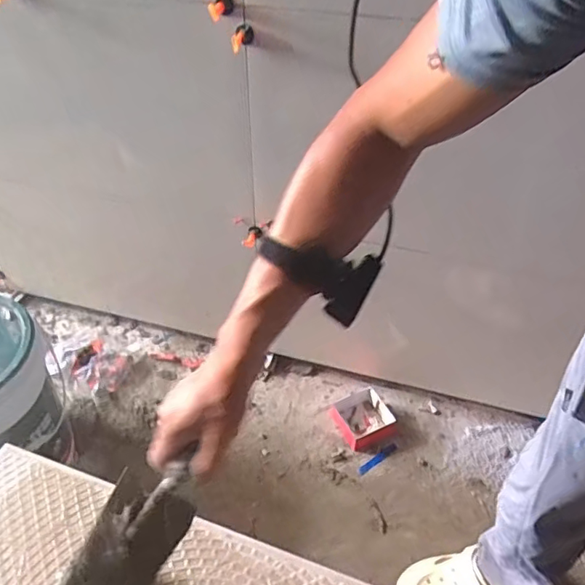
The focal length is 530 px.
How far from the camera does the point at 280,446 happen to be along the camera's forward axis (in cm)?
123.1

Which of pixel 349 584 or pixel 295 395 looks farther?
pixel 295 395

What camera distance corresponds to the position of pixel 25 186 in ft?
3.92

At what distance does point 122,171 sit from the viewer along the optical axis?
3.789ft

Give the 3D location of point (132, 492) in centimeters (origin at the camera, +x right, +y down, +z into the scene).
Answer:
(-16.2, 20.3, 52.2)

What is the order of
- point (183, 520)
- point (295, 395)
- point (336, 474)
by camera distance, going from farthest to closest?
point (295, 395), point (336, 474), point (183, 520)

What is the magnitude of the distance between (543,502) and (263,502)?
63.6 cm

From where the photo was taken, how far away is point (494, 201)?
1.38 meters

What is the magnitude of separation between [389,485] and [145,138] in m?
0.93

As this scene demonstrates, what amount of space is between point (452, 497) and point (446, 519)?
57mm

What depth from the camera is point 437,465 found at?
1194mm

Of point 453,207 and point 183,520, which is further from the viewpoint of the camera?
point 453,207

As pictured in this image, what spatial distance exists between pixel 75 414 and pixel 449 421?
35.49 inches

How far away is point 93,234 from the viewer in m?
1.28

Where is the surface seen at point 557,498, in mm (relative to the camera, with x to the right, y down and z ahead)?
(303, 236, 603)

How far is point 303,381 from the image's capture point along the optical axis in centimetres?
134.8

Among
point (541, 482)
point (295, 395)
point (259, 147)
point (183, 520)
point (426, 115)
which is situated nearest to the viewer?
point (426, 115)

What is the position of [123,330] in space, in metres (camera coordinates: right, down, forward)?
(-0.463, 0.104, 1.422)

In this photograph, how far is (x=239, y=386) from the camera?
477 millimetres

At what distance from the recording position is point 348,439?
1235 millimetres

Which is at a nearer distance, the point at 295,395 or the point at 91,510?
the point at 91,510

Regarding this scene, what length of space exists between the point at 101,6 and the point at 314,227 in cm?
68.2

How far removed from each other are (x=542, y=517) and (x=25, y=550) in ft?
2.12
